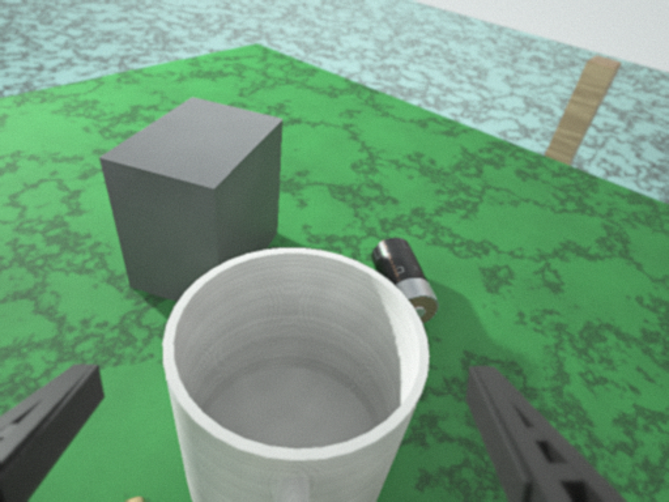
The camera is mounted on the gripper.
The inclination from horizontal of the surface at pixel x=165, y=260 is 90 deg.
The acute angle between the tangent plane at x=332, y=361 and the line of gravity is 0 deg.
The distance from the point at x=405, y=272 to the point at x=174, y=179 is 0.131 m.
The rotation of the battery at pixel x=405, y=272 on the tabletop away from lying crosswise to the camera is 79 deg.
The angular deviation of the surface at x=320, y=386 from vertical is 90 deg.
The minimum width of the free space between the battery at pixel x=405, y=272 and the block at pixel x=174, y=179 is 0.067 m.
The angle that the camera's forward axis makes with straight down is 50 deg.
